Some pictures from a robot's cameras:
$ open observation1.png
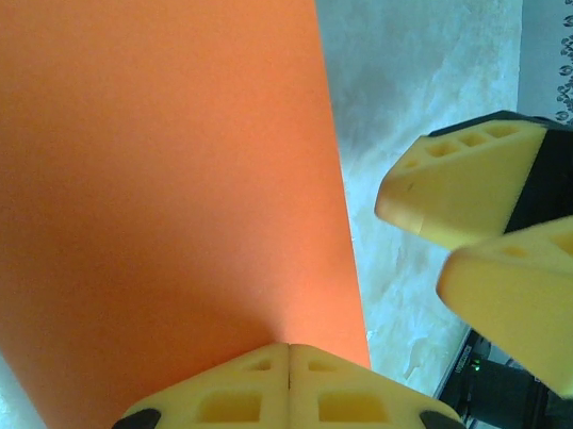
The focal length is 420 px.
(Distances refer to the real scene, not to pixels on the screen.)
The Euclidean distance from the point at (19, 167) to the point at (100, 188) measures 0.014 m.
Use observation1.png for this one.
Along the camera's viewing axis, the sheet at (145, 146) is 0.082 m out.
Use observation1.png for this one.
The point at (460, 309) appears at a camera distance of 0.102 m.
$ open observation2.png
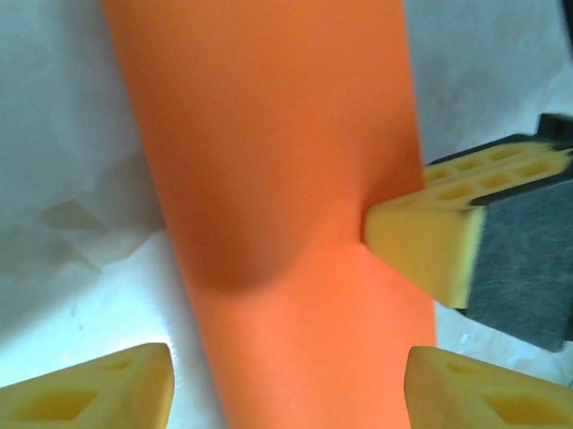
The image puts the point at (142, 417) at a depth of 0.077 m.
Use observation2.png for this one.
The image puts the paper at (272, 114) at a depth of 0.114 m.
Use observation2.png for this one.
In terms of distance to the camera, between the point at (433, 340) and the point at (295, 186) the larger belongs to the point at (433, 340).
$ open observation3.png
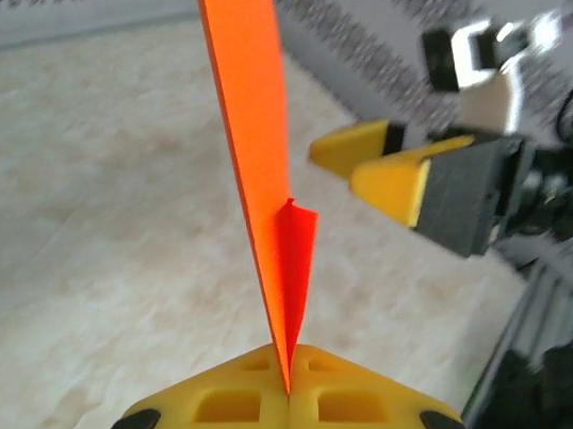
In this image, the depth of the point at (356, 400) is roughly 0.073 m.
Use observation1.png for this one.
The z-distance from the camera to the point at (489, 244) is 0.101 m.
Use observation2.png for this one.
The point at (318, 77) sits 0.117 m from the camera.
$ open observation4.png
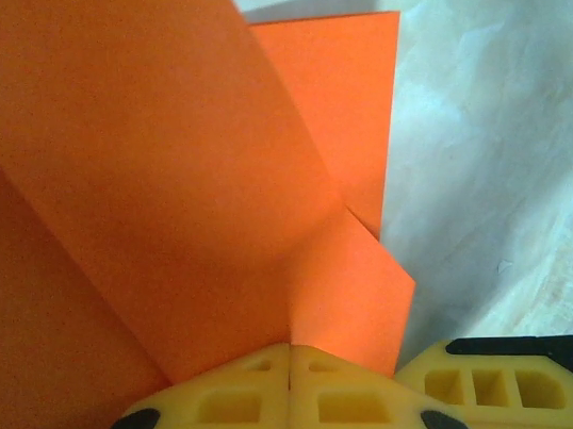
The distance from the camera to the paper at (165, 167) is 0.060 m.
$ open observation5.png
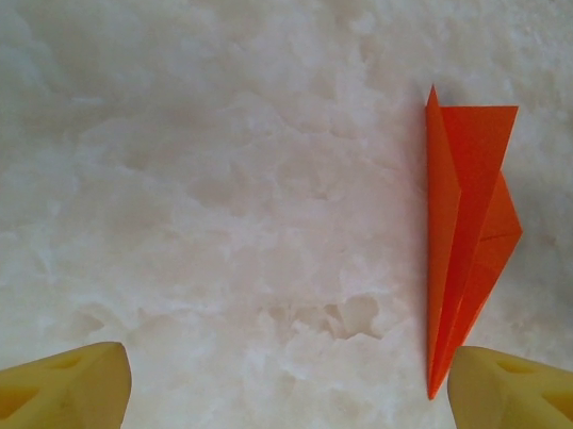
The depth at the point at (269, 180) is 0.246 m.
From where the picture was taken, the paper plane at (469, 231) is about 0.261 m away.
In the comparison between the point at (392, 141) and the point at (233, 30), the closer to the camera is the point at (233, 30).
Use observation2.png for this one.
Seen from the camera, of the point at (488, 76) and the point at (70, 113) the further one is the point at (488, 76).
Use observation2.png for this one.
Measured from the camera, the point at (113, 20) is 0.101 m away.
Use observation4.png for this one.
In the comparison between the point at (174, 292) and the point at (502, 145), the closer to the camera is the point at (174, 292).
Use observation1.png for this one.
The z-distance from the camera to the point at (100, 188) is 0.079 m.
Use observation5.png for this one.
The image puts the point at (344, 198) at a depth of 0.269 m.
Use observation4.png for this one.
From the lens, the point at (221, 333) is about 0.078 m away.
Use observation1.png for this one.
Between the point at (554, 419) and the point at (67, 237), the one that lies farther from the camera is the point at (554, 419).
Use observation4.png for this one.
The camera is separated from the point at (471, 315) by 0.168 m.
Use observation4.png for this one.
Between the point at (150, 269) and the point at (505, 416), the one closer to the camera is the point at (150, 269).
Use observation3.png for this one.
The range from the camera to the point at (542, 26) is 0.228 m.
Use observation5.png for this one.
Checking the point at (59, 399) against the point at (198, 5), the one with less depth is the point at (59, 399).
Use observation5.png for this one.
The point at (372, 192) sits 0.279 m from the camera.
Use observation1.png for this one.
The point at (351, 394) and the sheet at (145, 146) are 0.060 m apart.
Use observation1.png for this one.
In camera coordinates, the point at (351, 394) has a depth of 0.072 m.
